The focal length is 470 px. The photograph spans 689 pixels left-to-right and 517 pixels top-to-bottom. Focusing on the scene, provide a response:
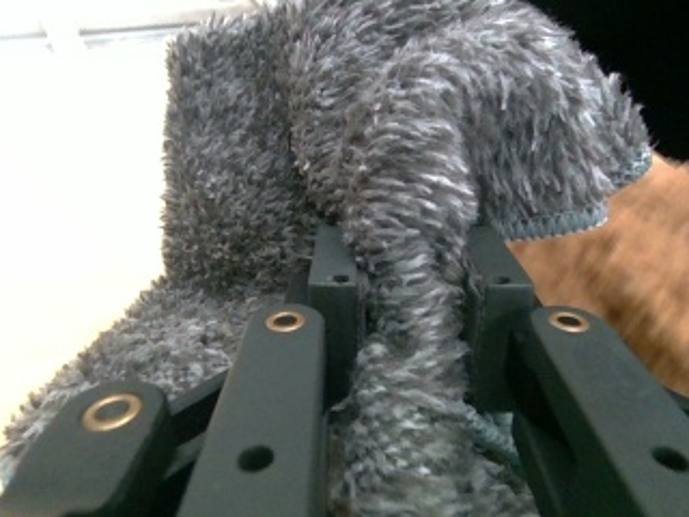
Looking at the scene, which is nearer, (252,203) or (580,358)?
(580,358)

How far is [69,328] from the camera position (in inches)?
8.98

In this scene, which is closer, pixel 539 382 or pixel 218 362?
pixel 539 382

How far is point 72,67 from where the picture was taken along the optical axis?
360 mm

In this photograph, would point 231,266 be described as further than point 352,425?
Yes

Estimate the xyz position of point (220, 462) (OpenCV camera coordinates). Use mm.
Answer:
(-13, 22, 51)

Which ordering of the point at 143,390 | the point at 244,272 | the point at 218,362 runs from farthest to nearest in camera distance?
the point at 244,272 → the point at 218,362 → the point at 143,390

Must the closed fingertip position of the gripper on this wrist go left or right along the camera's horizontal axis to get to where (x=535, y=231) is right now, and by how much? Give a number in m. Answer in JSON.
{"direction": "right", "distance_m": 0.027}

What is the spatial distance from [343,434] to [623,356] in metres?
0.048

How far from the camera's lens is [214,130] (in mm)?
135

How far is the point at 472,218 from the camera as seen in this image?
89 mm

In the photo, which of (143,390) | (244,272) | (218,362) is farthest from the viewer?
(244,272)

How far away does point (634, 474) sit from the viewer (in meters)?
0.047

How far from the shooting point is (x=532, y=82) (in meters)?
0.092

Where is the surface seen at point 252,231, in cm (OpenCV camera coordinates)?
(-2.6, -0.8, 13.5)

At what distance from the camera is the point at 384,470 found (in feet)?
0.256

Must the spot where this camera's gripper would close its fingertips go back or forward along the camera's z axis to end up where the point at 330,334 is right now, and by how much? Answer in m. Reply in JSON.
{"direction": "back", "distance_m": 0.026}

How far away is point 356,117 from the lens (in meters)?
0.099

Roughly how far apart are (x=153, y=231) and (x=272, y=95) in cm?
17.1

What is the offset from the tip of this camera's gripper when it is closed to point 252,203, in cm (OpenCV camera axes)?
(-4.2, -1.8, 2.3)

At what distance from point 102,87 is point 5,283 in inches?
7.02

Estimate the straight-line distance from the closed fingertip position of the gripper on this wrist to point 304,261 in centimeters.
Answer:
3.8

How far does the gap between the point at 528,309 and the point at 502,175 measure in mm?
34

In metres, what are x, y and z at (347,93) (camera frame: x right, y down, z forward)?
(0.001, -0.037, 0.106)

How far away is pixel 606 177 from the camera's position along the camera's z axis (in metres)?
0.098

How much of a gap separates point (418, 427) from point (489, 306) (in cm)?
2.4
